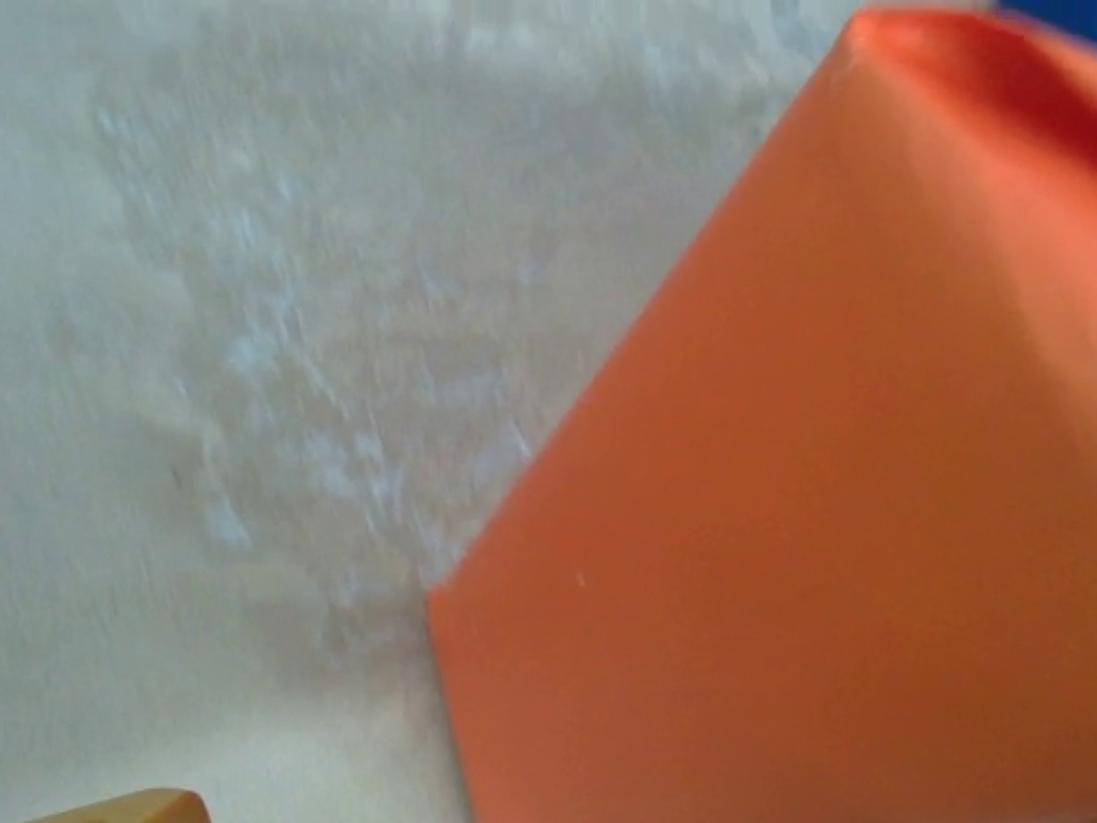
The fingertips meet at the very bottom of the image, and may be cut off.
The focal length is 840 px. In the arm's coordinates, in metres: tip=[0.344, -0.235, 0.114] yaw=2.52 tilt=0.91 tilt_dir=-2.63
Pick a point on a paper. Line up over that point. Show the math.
Paper: pixel (908, 496)
Spot straight below the gripper: (398, 811)
Gap right in the image ≈ 0.009 m
Gap up in the image ≈ 0.029 m
Image right, in the arm's axes = (cos(yaw), sin(yaw)) = (cos(2.52), sin(2.52)) = (-0.813, 0.582)
Image up, in the arm's axes = (-sin(yaw), cos(yaw)) = (-0.582, -0.813)
Move = gap right × image right + gap up × image up = 0.009 × (-0.813, 0.582) + 0.029 × (-0.582, -0.813) = (-0.024, -0.018) m
Goal = tip + move = (0.344, -0.235) + (-0.024, -0.018) = (0.320, -0.253) m
Distance to move = √((-0.024)² + (-0.018)²) = 0.030 m
Lined up already (within 0.02 m)? 0.030 ≥ 0.02, so no
